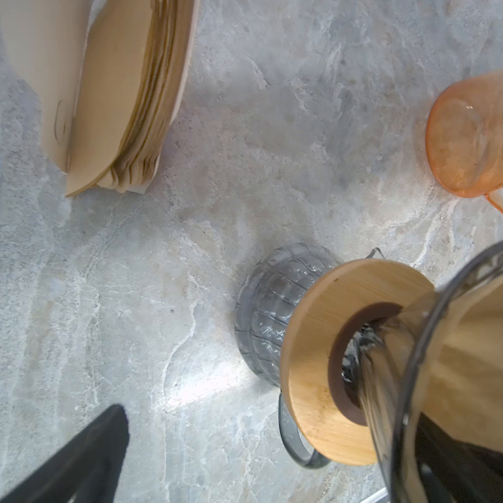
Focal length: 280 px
> Which way, and how far, should the hand shift sideways to be centered on the orange carafe near (488, 139)? A rough figure will do.
7 in right or so.
> Please report the left/right offset of the orange pack near (112, 95) from the gripper. A rough figure will do.
Approximately 3 in left.
> i need the depth for the orange pack near (112, 95)
A rough figure will do.
Close to 6 in.
> On the wrist camera, does the arm need to shift up or down to be pointed dead at the orange carafe near (488, 139)?
Direction: up.
> From the tips of the fingers, how far forward along the approach axis is the orange carafe near (488, 139)? A rough figure will do.
Around 7 in to go.
